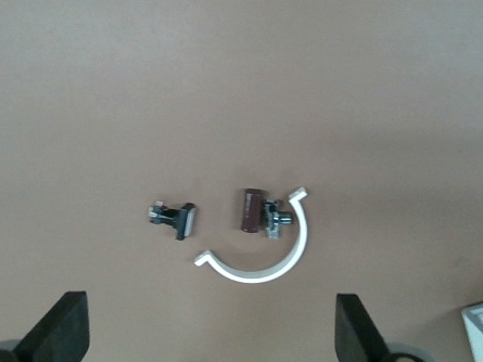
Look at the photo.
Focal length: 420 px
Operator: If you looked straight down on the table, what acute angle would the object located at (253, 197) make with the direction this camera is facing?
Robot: 3°
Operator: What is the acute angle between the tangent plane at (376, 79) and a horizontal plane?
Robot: 0°
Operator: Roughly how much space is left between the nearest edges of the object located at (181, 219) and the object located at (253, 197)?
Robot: 0.068 m
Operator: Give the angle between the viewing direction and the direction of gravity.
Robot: 14°
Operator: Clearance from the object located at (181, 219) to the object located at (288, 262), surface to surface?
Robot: 0.035 m
